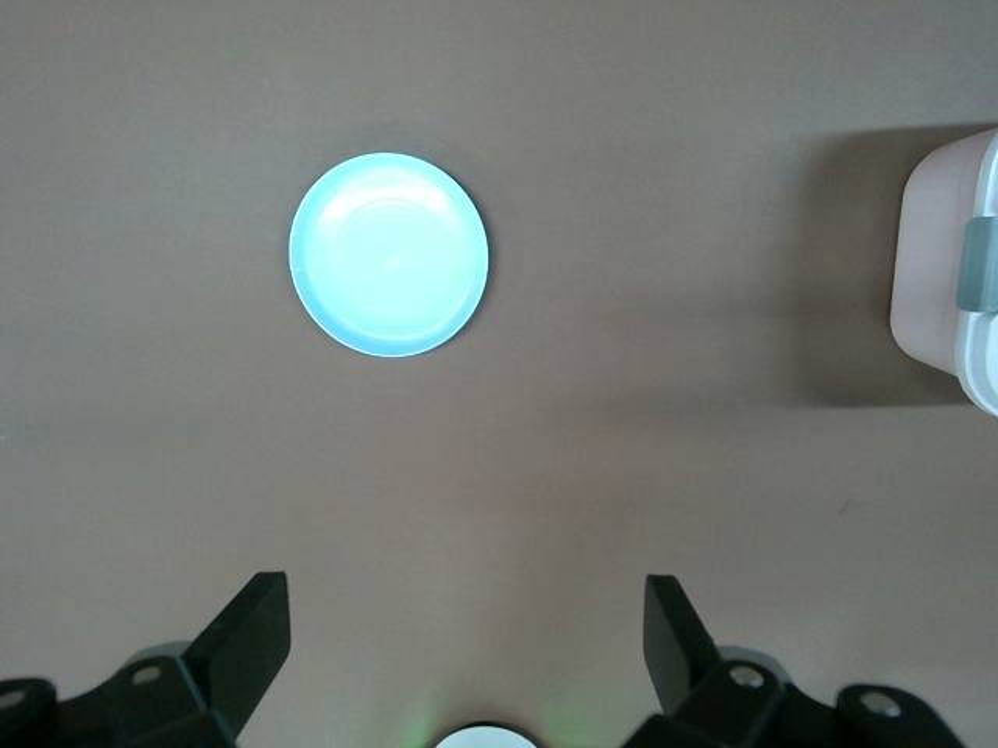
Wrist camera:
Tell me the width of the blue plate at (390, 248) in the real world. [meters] My estimate is 0.183 meters.
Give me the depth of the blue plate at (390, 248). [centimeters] Roughly 56.5 centimeters from the viewpoint.
